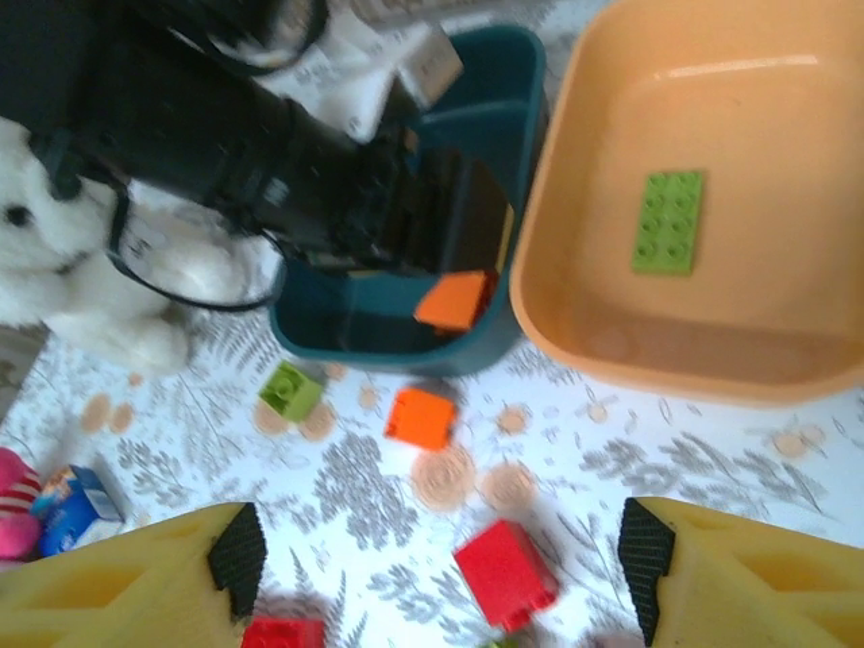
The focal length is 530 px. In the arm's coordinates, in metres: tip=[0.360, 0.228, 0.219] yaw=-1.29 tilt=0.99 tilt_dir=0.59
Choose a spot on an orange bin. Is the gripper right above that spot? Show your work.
Orange bin: at (593, 324)
Going straight down, the gripper lands at: (616, 566)
Offset right in the picture ≈ 0.009 m (as if seen from straight overhead; perspective puts the point's pixel left of the landing spot)
Offset up in the picture ≈ 0.129 m
Picture right, in the arm's axes = (cos(yaw), sin(yaw)) = (cos(-1.29), sin(-1.29)) = (0.277, -0.961)
Picture up, in the arm's axes = (-sin(yaw), cos(yaw)) = (0.961, 0.277)
Move = offset right * picture right + offset up * picture up = 0.009 * (0.277, -0.961) + 0.129 * (0.961, 0.277) = (0.126, 0.027) m
Target = tip + move = (0.360, 0.228) + (0.126, 0.027) = (0.486, 0.255) m
Length of the move = sqrt(0.126^2 + 0.027^2) = 0.129 m
Lined up (within 0.02 m)? 0.129 >= 0.02, so no
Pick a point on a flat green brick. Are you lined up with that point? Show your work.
Flat green brick: at (668, 220)
Going straight down, the gripper lands at: (616, 566)
Offset right in the picture ≈ 0.062 m
Offset up in the picture ≈ 0.178 m
Picture right, in the arm's axes = (cos(yaw), sin(yaw)) = (cos(-1.29), sin(-1.29)) = (0.277, -0.961)
Picture up, in the arm's axes = (-sin(yaw), cos(yaw)) = (0.961, 0.277)
Move = offset right * picture right + offset up * picture up = 0.062 * (0.277, -0.961) + 0.178 * (0.961, 0.277) = (0.188, -0.010) m
Target = tip + move = (0.360, 0.228) + (0.188, -0.010) = (0.548, 0.218) m
Length of the move = sqrt(0.188^2 + (-0.010)^2) = 0.188 m
Lined up (within 0.02 m)? 0.188 >= 0.02, so no
